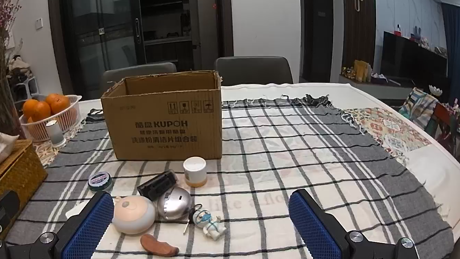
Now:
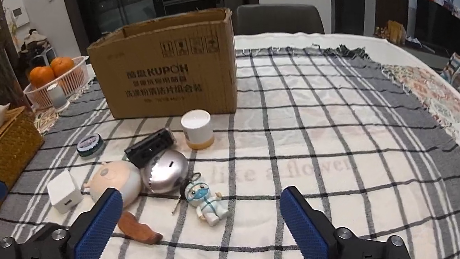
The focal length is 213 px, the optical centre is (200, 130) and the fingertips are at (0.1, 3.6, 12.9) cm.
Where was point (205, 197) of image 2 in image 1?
[209, 220]
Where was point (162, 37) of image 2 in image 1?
[170, 97]
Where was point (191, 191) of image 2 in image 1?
[198, 216]
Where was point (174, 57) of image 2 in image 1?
[177, 114]
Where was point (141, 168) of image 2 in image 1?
[153, 201]
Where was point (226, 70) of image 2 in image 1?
[217, 126]
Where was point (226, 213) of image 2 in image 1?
[224, 230]
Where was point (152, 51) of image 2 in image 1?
[160, 108]
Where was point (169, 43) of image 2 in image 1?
[174, 103]
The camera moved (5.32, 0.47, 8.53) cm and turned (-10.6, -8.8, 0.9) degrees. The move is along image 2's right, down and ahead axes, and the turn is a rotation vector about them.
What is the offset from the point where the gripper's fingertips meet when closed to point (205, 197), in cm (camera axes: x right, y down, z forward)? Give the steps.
Match in image 1: (209, 220)
Lens distortion: small
Corrected for the turn = (209, 220) rotated by (10.6, 8.8, -0.9) degrees = (242, 177)
Disparity in x = 242 − 205 = 37 px
Pixels from centre = 242 − 200 = 42 px
Depth = (focal length × move right − pixels from centre × move ahead) / disparity = (213 × 5.32 − 42 × 8.53) / 37 = (1133.16 − 358.26) / 37 = 774.9 / 37 = 20.9 cm
Right of the camera ≈ 0.5 cm
Down from the camera ≈ 6.8 cm
From the fingertips = (right, down, depth) − fingertips = (0.5, 6.8, 20.9) − (0.1, 3.6, 12.9) = (0.4, 3.2, 8.0) cm
Between the fingers? no
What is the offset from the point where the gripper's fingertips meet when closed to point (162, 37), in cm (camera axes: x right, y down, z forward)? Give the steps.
Match in image 1: (170, 97)
Lens distortion: small
Corrected for the turn = (170, 97) rotated by (10.6, 8.8, -0.9) degrees = (202, 56)
Disparity in x = 202 − 162 = 40 px
Pixels from centre = 202 − 200 = 2 px
Depth = (focal length × move right − pixels from centre × move ahead) / disparity = (213 × 5.32 − 2 × 8.53) / 40 = (1133.16 − 17.06) / 40 = 1116.1 / 40 = 27.9 cm
Right of the camera ≈ -5.3 cm
Down from the camera ≈ -13.3 cm
From the fingertips = (right, down, depth) − fingertips = (-5.3, -13.3, 27.9) − (0.1, 3.6, 12.9) = (-5.4, -16.9, 15.0) cm
Between the fingers? no
